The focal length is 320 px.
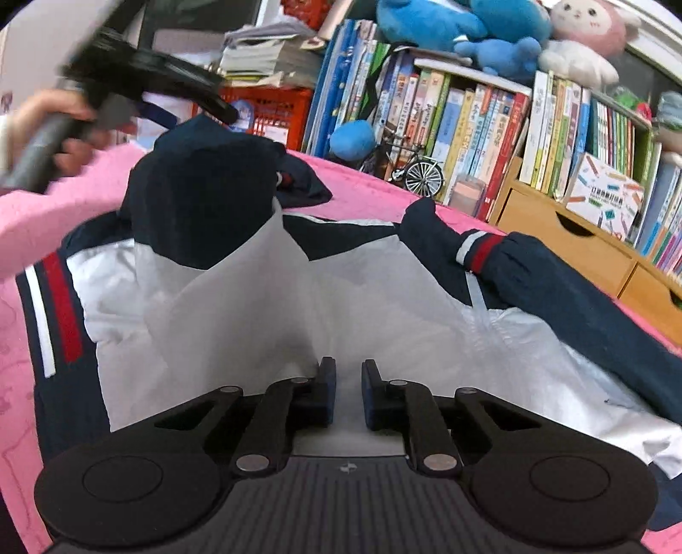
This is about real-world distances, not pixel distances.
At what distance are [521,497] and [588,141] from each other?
57.0 cm

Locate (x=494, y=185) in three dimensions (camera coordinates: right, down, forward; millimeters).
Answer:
(228, -171, 441)

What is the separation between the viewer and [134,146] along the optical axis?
50.6 centimetres

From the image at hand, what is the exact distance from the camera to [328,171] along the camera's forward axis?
20.30 inches

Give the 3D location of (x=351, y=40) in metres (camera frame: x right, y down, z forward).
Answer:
(0.005, -0.447, 0.432)

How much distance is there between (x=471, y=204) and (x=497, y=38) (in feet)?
1.023

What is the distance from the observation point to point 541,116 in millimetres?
399

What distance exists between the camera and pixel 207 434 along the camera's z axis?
0.063 m

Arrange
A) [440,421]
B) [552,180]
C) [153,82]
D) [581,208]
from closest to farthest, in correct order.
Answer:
1. [440,421]
2. [153,82]
3. [581,208]
4. [552,180]

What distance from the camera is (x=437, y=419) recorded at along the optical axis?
0.242 ft

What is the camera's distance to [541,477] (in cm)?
4.6

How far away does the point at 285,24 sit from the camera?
0.420 m

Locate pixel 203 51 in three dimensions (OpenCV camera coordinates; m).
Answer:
(-0.365, -0.615, 0.571)

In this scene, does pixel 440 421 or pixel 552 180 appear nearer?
pixel 440 421

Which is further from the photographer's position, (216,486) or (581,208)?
(581,208)

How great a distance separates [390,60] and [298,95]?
0.586 feet

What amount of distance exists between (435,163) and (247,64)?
41.3 cm

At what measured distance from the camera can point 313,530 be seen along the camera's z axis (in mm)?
40

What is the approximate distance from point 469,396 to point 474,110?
51.0 cm

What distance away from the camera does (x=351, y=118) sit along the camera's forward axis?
0.508 meters

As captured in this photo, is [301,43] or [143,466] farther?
[301,43]

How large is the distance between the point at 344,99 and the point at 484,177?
27.9 centimetres

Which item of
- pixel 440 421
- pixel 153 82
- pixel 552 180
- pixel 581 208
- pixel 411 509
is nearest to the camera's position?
pixel 411 509
